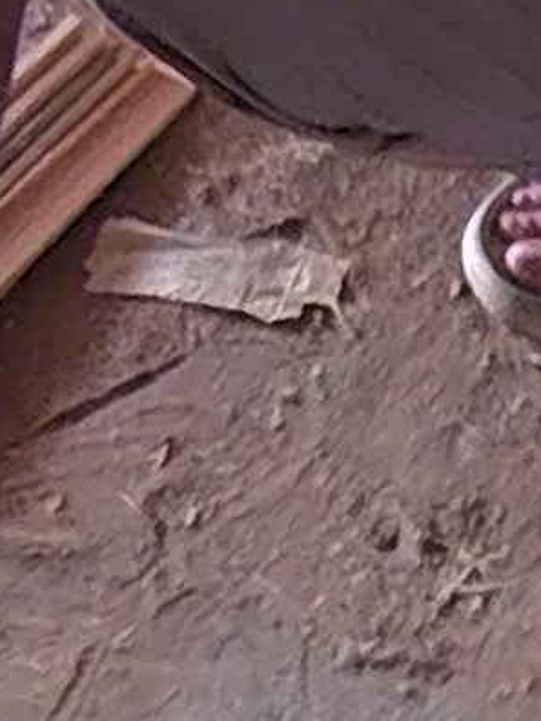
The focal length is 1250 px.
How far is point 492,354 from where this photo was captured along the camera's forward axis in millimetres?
679

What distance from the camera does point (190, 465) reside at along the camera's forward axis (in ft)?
2.165

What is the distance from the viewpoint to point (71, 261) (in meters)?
0.730

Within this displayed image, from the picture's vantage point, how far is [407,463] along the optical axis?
646mm

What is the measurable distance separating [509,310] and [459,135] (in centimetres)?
25.4

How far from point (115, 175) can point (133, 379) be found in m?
0.145

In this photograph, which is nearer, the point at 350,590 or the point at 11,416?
the point at 350,590

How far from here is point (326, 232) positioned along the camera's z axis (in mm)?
738

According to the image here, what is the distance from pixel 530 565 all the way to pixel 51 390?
0.898ft

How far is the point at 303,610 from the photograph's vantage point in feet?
1.984

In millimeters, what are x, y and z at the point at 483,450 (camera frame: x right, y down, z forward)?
(110, 47, 645)

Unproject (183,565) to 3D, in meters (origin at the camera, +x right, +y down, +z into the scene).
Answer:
(-0.044, 0.103, 0.626)

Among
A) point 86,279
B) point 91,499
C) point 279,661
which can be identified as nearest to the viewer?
point 279,661

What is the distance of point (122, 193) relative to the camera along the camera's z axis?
30.06 inches

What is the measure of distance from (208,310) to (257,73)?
12.12 inches

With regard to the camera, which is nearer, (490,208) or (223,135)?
(490,208)

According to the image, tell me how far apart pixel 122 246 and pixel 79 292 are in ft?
0.131

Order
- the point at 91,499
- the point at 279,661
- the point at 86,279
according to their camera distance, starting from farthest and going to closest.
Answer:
the point at 86,279 > the point at 91,499 > the point at 279,661

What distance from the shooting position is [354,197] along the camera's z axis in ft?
2.465

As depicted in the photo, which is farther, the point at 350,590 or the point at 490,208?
the point at 490,208

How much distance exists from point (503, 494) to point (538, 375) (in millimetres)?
75

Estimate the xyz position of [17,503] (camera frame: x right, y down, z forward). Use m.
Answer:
(-0.132, 0.074, 0.653)

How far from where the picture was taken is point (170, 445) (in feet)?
2.194
